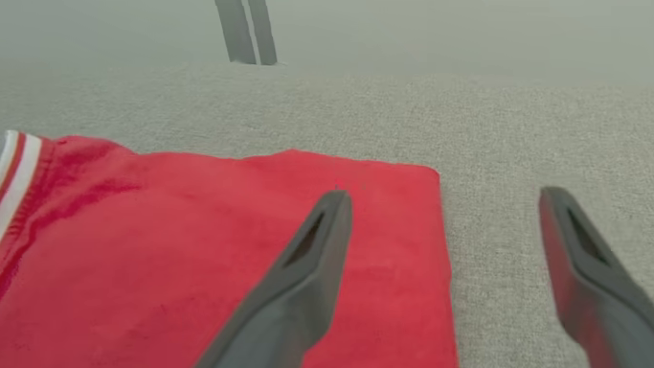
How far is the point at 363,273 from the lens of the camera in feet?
0.710

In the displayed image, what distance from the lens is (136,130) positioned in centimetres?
37.5

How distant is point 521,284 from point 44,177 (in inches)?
9.57

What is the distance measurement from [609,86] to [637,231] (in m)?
0.209

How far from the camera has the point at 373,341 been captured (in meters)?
0.194

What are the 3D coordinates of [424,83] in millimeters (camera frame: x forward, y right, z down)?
(419, 88, -91)

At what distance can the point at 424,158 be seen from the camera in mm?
311

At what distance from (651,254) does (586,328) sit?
0.199 m

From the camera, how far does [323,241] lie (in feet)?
0.307

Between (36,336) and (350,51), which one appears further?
(350,51)

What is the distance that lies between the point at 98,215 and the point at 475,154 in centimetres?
21.7

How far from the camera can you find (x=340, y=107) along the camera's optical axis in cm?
38.4

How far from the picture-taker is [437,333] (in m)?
0.193

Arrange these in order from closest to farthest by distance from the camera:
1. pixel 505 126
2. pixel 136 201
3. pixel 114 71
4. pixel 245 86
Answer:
pixel 136 201 < pixel 505 126 < pixel 245 86 < pixel 114 71

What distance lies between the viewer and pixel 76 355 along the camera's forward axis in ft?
0.649

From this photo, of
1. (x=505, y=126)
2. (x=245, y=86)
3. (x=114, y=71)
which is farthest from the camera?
(x=114, y=71)

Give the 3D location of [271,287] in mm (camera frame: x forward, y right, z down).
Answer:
(85, -9, 18)

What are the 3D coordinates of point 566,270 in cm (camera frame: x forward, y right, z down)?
(8.1, 4.4, 1.6)

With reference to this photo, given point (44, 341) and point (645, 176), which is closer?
point (44, 341)

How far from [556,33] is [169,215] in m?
0.628

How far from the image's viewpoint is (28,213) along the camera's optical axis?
25.0 centimetres

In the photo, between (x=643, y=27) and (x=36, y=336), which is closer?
(x=36, y=336)

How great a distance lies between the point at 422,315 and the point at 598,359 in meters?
0.132
